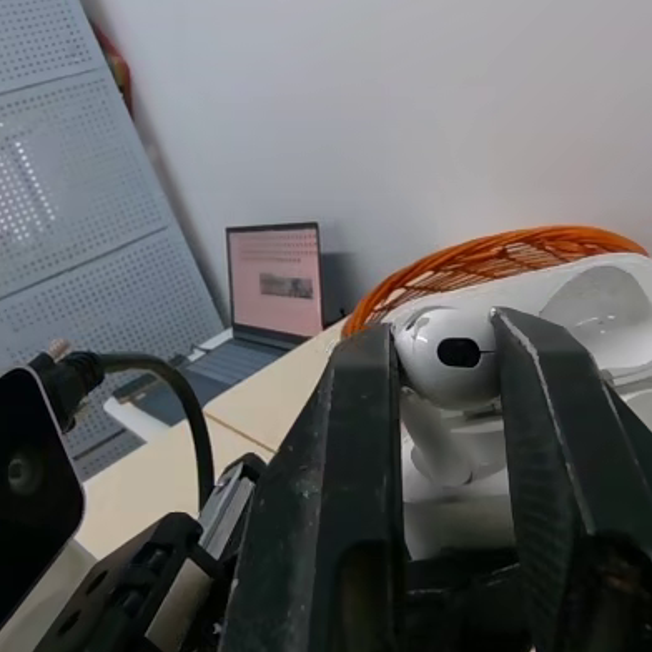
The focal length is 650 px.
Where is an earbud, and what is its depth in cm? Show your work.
Location: (444, 343)
Edges: (442, 309), (449, 410)
Apparent span = sqrt((449 - 442)**2 + (410 - 309)**2) = 101 px
True span ~ 1.5 cm
Distance = focal length * true span / apparent span = 650 * 1.5 / 101 = 9.7 cm
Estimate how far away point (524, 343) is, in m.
0.08
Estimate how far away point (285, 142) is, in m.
1.04
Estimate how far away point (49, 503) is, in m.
0.14
